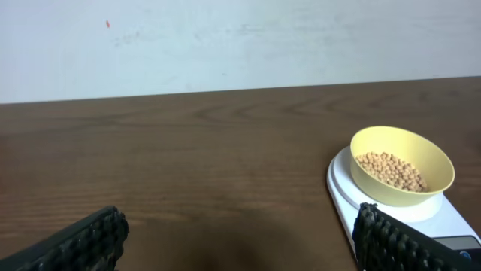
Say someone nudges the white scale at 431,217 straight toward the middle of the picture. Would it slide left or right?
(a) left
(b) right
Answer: a
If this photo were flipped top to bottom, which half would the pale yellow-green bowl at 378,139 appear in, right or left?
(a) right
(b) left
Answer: a
